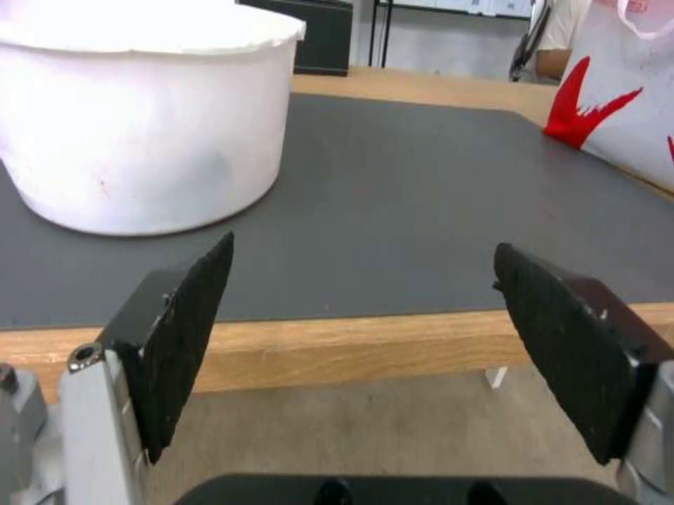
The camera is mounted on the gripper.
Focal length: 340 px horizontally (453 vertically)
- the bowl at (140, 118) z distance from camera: 7 inches
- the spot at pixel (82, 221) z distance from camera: 8 inches
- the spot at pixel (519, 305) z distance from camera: 4 inches
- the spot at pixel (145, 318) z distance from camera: 3 inches
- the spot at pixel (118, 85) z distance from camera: 7 inches
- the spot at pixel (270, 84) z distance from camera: 9 inches
